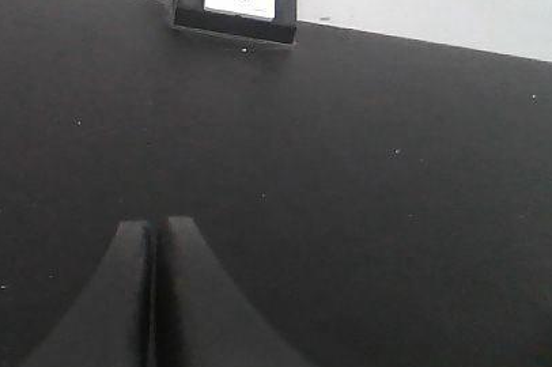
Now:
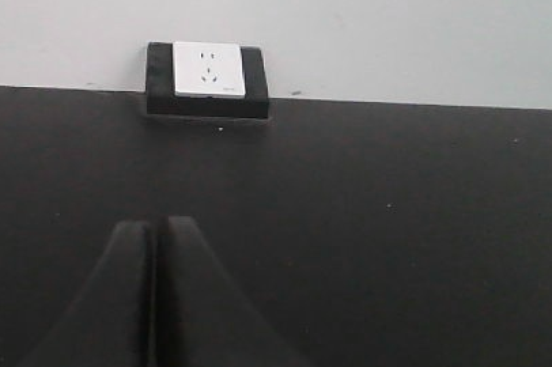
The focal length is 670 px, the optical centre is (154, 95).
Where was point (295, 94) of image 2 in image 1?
[324, 20]
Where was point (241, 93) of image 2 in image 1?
[270, 15]
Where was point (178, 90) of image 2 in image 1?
[208, 5]
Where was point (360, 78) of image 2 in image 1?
[391, 11]
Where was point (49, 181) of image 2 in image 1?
[73, 87]
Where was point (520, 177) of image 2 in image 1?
[529, 136]
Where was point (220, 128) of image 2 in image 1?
[244, 49]
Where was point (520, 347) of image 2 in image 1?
[495, 308]
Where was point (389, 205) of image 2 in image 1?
[397, 152]
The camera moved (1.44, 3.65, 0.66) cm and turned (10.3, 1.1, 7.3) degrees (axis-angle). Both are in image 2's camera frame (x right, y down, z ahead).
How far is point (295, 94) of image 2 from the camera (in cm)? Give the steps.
Same point in image 1: (324, 20)
Lens distortion: small
Without the rotation = (324, 20) rotated by (-10.3, -1.1, -7.3) degrees = (306, 121)
Shift in y = 121 - 94 = 27 px
Pixels from centre = 121 - 95 = 26 px
Depth = (focal length × move down - pixels from centre × move ahead) / shift = (670 × 3.65 - 26 × 0.66) / 27 = (2445.5 - 17.16) / 27 = 2428.34 / 27 = 89.9 cm
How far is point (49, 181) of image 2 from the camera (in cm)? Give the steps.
Same point in image 1: (73, 87)
Lens distortion: small
Without the rotation = (73, 87) rotated by (-10.3, -1.1, -7.3) degrees = (66, 220)
Shift in y = 220 - 181 = 39 px
Pixels from centre = 220 - 95 = 125 px
Depth = (focal length × move down - pixels from centre × move ahead) / shift = (670 × 3.65 - 125 × 0.66) / 39 = (2445.5 - 82.5) / 39 = 2363 / 39 = 60.6 cm
